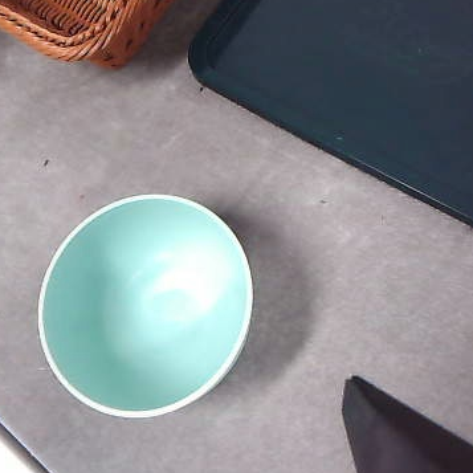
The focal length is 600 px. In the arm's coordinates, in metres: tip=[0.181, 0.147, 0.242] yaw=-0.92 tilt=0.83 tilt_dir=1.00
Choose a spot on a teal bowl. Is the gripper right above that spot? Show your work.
Teal bowl: at (145, 306)
Going straight down, the gripper lands at: (311, 464)
Error right in the image ≈ -0.089 m
Error up in the image ≈ 0.091 m
Image right, in the arm's axes = (cos(yaw), sin(yaw)) = (cos(-0.92), sin(-0.92)) = (0.606, -0.796)
Image up, in the arm's axes = (-sin(yaw), cos(yaw)) = (0.796, 0.606)
Move = error right × image right + error up × image up = -0.089 × (0.606, -0.796) + 0.091 × (0.796, 0.606) = (0.019, 0.126) m
Target = tip + move = (0.181, 0.147) + (0.019, 0.126) = (0.200, 0.273) m
Length of the move = √(0.019² + 0.126²) = 0.127 m
Lined up (within 0.02 m)? 0.127 ≥ 0.02, so no
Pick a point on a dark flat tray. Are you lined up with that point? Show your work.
Dark flat tray: at (407, 70)
Going straight down, the gripper lands at: (311, 464)
Error right in the image ≈ 0.077 m
Error up in the image ≈ 0.222 m
Image right, in the arm's axes = (cos(yaw), sin(yaw)) = (cos(-0.92), sin(-0.92)) = (0.606, -0.796)
Image up, in the arm's axes = (-sin(yaw), cos(yaw)) = (0.796, 0.606)
Move = error right × image right + error up × image up = 0.077 × (0.606, -0.796) + 0.222 × (0.796, 0.606) = (0.223, 0.073) m
Target = tip + move = (0.181, 0.147) + (0.223, 0.073) = (0.404, 0.220) m
Length of the move = √(0.223² + 0.073²) = 0.235 m
Lined up (within 0.02 m)? 0.235 ≥ 0.02, so no
